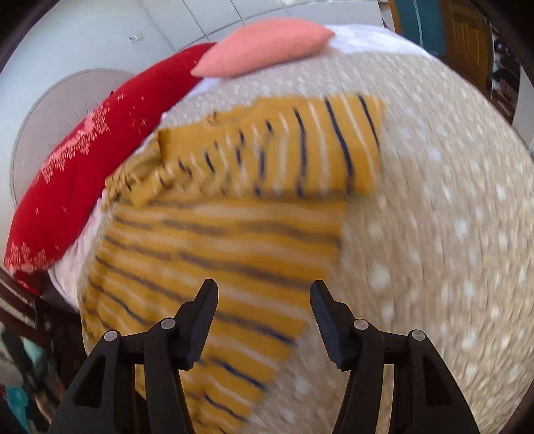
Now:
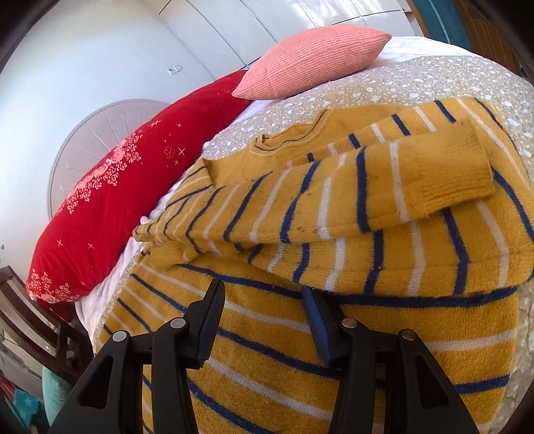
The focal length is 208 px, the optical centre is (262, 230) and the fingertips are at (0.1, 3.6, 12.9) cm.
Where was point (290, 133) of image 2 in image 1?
[233, 112]
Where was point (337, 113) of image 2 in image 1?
[270, 99]
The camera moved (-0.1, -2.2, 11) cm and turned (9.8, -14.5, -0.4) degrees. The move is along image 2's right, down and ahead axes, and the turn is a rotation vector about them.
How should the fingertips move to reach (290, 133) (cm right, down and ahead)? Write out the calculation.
Match in image 1: (233, 112)
Lens distortion: too large to triangulate
Estimated depth ≈ 23.3 cm
Right of the camera ≈ 3.4 cm
Down from the camera ≈ -12.0 cm
From the fingertips = (right, down, depth) - fingertips = (3.4, -12.0, 23.3) - (0.1, 3.6, 12.9) = (3.3, -15.6, 10.4) cm
Is that point where the fingertips would close? no
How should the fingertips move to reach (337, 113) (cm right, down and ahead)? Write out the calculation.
Match in image 1: (270, 99)
Lens distortion: too large to triangulate
Estimated depth ≈ 18.6 cm
Right of the camera ≈ 8.0 cm
Down from the camera ≈ -12.6 cm
From the fingertips = (right, down, depth) - fingertips = (8.0, -12.6, 18.6) - (0.1, 3.6, 12.9) = (7.9, -16.2, 5.7) cm
Is that point where the fingertips would close? no
